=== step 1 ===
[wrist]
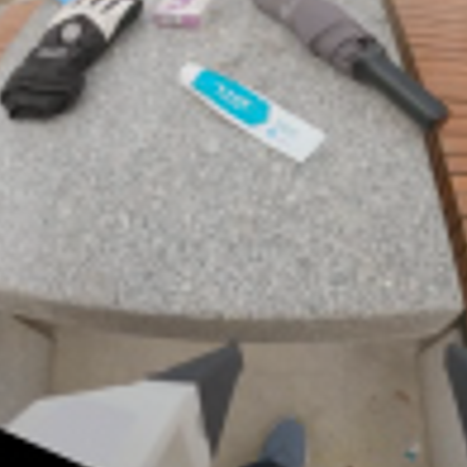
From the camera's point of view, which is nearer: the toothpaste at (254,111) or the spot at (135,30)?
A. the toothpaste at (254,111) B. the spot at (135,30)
A. the toothpaste at (254,111)
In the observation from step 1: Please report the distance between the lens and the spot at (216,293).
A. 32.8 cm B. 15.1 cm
A. 32.8 cm
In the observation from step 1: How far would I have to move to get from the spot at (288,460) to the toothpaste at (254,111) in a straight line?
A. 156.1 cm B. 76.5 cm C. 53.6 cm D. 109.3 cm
B. 76.5 cm
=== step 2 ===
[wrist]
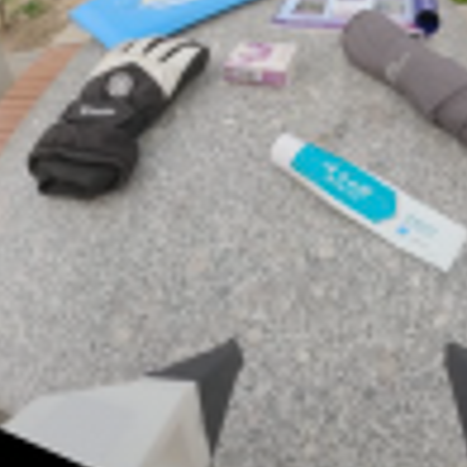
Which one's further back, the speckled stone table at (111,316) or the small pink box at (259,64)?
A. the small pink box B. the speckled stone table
A. the small pink box
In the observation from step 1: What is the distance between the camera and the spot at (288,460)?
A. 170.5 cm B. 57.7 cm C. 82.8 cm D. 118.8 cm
C. 82.8 cm
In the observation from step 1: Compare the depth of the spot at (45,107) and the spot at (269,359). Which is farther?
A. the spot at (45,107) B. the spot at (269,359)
B. the spot at (269,359)
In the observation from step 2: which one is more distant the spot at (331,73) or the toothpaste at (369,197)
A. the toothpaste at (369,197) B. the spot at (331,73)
B. the spot at (331,73)
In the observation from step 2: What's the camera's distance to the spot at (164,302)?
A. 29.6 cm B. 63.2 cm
A. 29.6 cm
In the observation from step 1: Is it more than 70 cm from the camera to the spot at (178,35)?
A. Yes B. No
B. No
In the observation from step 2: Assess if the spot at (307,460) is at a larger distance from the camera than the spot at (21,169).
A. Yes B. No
B. No
